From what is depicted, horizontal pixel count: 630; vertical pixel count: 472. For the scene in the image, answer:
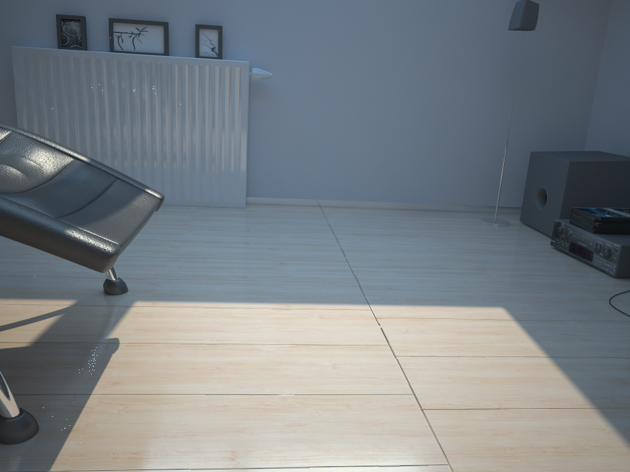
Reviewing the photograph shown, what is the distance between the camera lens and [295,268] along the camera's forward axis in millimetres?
2124

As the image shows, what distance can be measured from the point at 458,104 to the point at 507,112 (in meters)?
0.31

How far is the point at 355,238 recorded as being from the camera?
261 centimetres

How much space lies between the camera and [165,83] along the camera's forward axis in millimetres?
2882

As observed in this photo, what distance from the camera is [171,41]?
9.66ft

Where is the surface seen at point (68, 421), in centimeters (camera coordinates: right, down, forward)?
(-50, 38, 110)

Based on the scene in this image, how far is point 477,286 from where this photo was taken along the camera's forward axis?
2.05m

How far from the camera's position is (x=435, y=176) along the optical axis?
3.29 m

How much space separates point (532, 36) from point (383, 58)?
0.87 m

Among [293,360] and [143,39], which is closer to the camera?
[293,360]

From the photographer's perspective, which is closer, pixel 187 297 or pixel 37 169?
pixel 37 169

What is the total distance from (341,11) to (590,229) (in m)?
1.71

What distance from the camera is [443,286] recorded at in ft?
6.64

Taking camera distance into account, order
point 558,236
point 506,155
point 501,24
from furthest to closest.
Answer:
point 506,155, point 501,24, point 558,236

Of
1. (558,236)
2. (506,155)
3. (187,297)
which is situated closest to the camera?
(187,297)

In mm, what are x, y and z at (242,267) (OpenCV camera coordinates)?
(-278, 122, 2095)

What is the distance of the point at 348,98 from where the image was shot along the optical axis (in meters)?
3.12

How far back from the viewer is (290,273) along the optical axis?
6.78 feet

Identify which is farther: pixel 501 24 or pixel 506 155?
pixel 506 155

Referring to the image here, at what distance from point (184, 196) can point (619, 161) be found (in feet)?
7.45

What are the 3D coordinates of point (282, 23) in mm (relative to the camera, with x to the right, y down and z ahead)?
(-179, -1162, 2975)

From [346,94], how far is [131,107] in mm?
1181

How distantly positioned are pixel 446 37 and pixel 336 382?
2.40 metres
